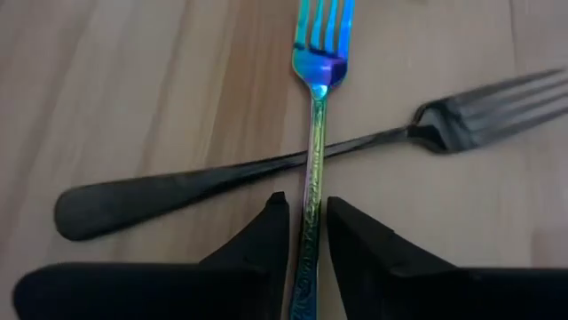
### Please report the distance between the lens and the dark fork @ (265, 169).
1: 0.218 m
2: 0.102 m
2

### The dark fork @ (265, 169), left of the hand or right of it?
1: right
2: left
2

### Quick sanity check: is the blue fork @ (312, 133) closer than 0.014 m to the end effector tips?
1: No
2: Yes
1

